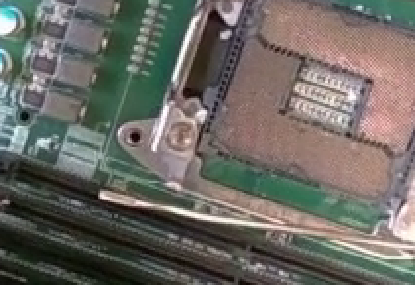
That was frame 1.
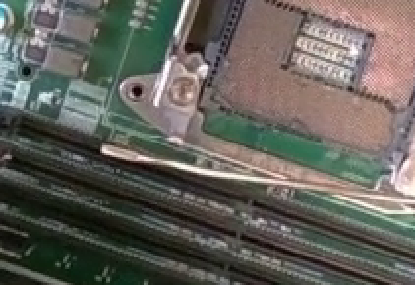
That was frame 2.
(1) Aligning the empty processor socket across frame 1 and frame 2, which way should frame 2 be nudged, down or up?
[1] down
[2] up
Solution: [1]
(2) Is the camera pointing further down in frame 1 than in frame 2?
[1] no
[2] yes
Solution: [1]
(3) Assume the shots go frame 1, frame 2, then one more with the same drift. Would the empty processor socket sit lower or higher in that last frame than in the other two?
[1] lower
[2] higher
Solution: [2]
